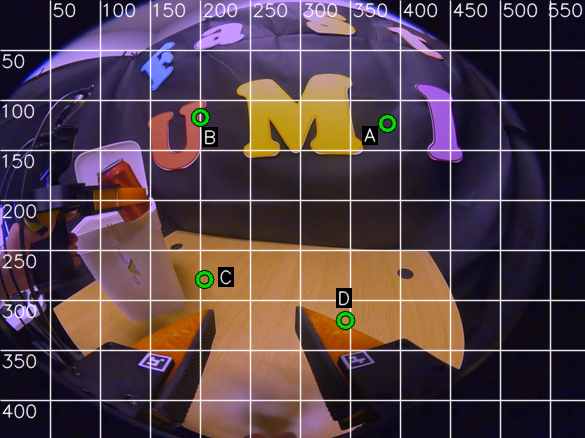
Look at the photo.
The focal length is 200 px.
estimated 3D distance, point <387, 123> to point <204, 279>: 752 mm
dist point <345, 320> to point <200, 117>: 814 mm
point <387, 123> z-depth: 462 mm
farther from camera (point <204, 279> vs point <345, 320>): Point <204, 279>
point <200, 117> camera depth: 544 mm
